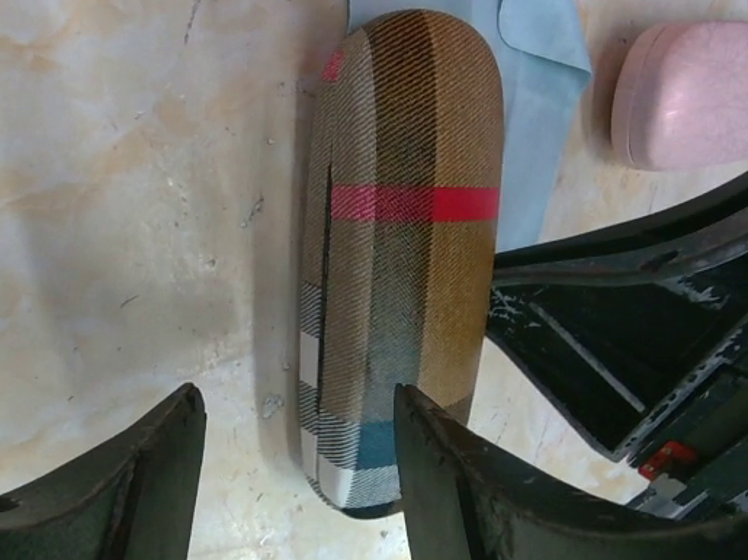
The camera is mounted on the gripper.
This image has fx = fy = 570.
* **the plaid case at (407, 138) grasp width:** 6.0 cm
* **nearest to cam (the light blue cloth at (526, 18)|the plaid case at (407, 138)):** the plaid case
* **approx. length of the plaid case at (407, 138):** 15.2 cm
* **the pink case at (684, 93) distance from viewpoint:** 22.6 cm
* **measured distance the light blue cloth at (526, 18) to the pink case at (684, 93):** 7.7 cm
